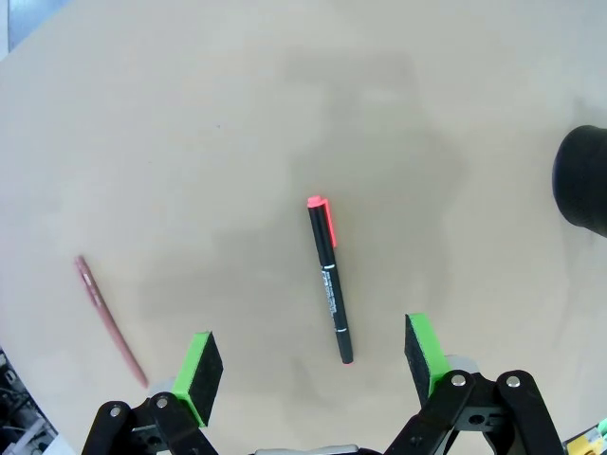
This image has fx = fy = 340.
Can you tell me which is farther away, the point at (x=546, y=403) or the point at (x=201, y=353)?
The point at (x=546, y=403).
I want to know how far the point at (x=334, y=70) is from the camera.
Approximately 0.205 m.
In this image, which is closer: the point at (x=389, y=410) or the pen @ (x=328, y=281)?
The pen @ (x=328, y=281).
